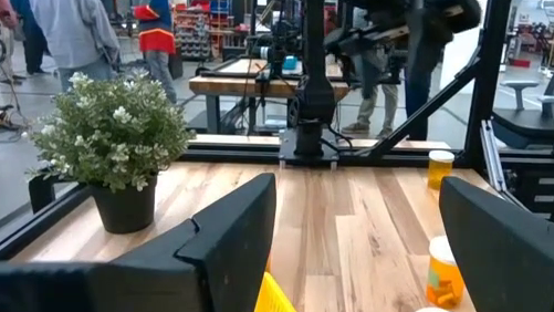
Which side of the fingers is the white cap at pixel (x=440, y=249) on, and how far over? [millimeters] No need to be exact. Number only. Positive means right.
106
What is the depth value of the white cap at pixel (x=440, y=249)? [millimeters] No need to be exact. Number only.
381
The white cap at pixel (x=440, y=249) - up or down from the gripper axis in the wrist image?
down
